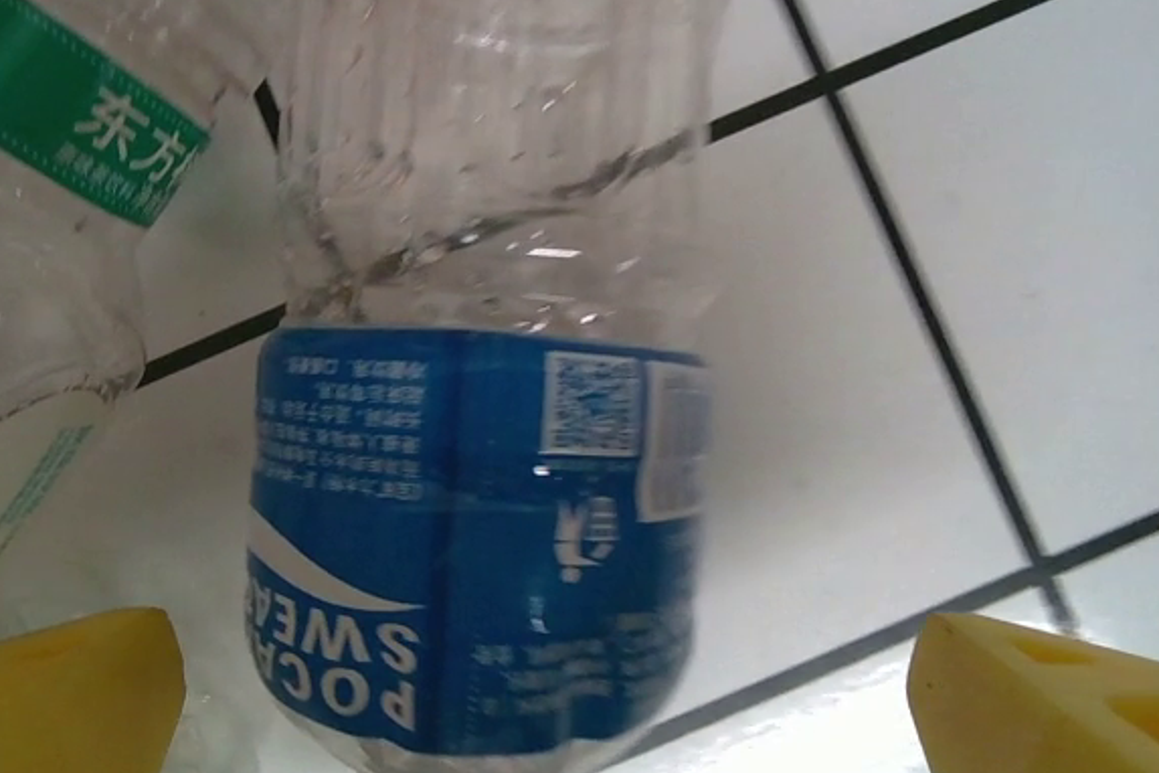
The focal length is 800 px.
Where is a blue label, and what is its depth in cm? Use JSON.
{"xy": [480, 517], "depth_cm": 8.6}
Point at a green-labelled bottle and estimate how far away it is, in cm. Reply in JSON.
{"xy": [63, 120], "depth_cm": 10.8}
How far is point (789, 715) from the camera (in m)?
0.148
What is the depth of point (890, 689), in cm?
14.7
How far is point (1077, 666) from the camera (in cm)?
7.6
